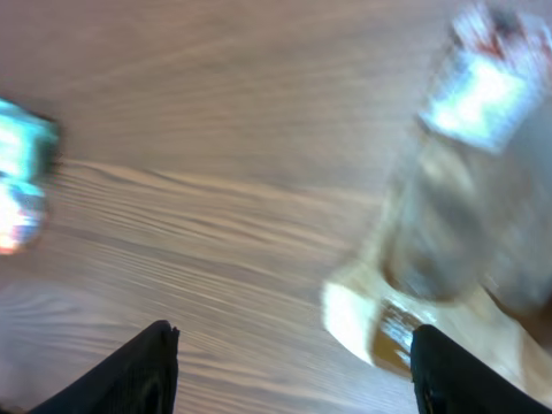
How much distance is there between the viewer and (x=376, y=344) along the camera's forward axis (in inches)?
8.79

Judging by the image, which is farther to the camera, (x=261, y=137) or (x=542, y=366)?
(x=261, y=137)

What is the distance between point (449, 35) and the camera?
8.13 inches

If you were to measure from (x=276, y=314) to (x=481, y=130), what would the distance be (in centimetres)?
20.0

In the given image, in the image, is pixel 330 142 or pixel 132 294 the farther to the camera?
pixel 132 294

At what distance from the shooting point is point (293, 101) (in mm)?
260

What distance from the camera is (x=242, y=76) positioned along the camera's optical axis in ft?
0.907

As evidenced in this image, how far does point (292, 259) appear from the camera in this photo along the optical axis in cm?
28.4

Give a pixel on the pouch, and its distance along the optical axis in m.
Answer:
[491, 197], 0.210 m

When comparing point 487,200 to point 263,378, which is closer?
point 487,200

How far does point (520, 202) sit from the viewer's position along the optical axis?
204 millimetres

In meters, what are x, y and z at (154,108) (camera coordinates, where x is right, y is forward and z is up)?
(-0.102, 0.322, 0.083)

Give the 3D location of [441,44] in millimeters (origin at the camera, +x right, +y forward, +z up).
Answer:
(96, 209, 95)

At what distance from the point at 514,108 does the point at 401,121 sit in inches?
2.45

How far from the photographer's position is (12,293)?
0.490 metres

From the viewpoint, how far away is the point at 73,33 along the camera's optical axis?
35.3cm

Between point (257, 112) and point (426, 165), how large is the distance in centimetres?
12.6

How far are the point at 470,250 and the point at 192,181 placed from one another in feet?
0.713
